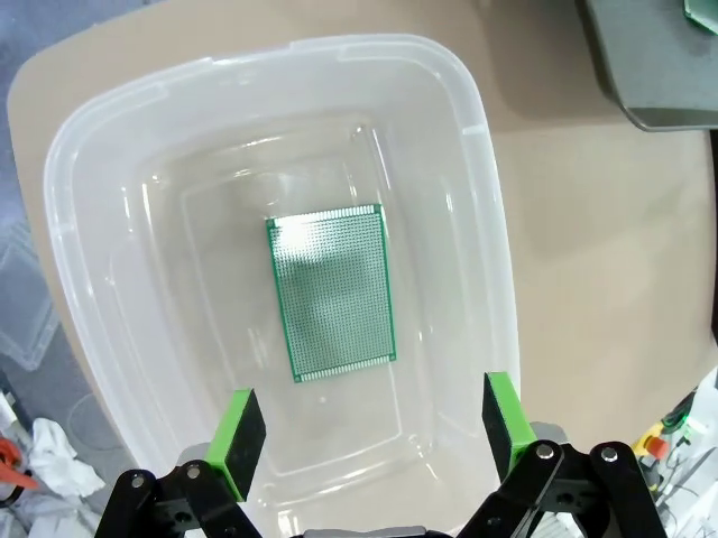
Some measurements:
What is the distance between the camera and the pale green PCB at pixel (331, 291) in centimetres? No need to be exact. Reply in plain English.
I'd say 29 cm.

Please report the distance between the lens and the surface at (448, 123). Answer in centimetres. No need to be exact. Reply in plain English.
It's roughly 21 cm from the lens.

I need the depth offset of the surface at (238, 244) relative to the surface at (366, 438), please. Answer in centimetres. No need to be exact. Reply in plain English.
Just about -6 cm.

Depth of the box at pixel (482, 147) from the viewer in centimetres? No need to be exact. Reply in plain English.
Depth: 19 cm.

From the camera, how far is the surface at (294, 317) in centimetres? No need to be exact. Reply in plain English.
It's about 29 cm away.

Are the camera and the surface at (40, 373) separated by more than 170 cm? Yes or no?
no

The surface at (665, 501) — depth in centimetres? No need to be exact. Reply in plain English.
81 cm from the camera.

